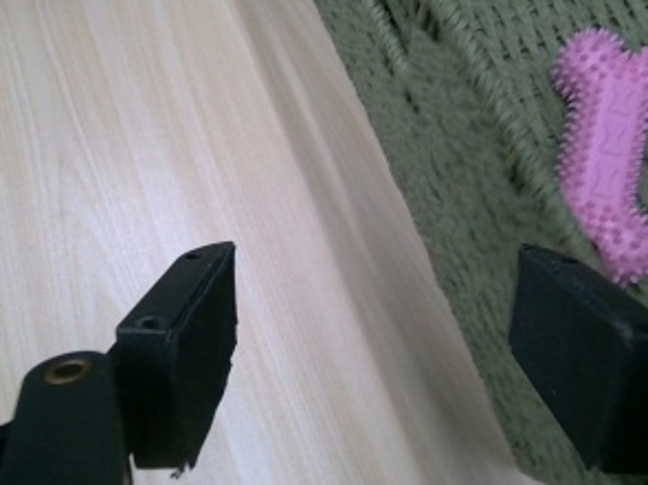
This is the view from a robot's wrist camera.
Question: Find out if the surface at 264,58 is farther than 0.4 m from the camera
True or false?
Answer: False.

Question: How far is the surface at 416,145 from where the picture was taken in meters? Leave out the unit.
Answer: 0.190

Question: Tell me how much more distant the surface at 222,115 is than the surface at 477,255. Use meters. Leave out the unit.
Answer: 0.096

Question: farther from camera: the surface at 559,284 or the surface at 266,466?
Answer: surface at 266,466

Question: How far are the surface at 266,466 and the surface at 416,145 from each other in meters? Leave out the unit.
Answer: 0.153

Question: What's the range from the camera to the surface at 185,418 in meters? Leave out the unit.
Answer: 0.073

